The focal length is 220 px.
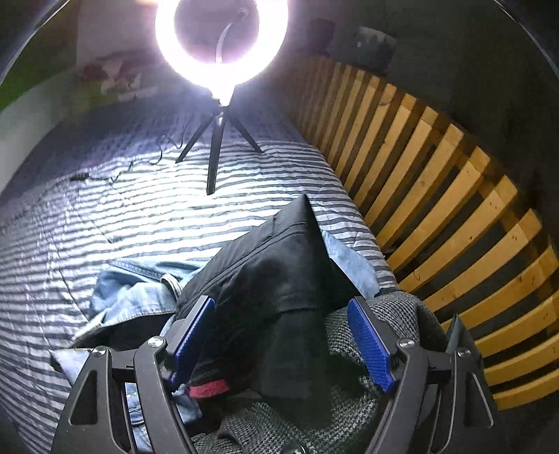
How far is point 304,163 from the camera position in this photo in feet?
1.709

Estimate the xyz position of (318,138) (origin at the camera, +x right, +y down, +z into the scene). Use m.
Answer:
(0.124, -0.310, 0.604)

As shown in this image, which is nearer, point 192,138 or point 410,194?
point 410,194

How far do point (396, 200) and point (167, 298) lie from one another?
41.3 cm

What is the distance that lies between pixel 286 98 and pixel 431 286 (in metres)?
0.811

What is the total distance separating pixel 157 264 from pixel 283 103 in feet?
2.598

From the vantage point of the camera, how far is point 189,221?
35.0 cm

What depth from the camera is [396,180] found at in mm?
361

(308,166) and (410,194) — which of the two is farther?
(308,166)

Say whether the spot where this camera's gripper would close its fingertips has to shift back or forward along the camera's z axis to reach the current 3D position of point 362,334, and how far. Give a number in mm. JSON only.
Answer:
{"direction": "back", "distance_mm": 42}

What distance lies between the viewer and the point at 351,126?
46.1cm

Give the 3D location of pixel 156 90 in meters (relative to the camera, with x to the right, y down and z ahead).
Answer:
(-0.641, -0.786, 0.799)

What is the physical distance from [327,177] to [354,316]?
0.451 m

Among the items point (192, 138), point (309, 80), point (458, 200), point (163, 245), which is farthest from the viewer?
point (309, 80)

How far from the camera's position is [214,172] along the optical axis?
410 mm

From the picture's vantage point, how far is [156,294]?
0.625 ft

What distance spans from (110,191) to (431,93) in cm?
66.2

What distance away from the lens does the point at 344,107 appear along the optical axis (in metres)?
0.465

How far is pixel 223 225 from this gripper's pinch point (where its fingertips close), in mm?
254

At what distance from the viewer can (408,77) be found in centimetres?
26.0

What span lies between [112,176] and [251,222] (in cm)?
37.6

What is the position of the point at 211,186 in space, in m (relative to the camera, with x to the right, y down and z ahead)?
(-0.132, -0.106, 0.404)

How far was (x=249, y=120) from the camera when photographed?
0.634m

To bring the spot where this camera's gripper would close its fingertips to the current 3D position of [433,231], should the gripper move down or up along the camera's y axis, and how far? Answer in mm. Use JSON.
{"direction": "up", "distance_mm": 50}

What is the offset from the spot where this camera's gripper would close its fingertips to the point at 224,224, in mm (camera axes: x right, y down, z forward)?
(-93, -62, 230)

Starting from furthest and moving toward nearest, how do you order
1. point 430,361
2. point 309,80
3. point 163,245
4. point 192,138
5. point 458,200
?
point 309,80 > point 192,138 > point 163,245 > point 458,200 > point 430,361
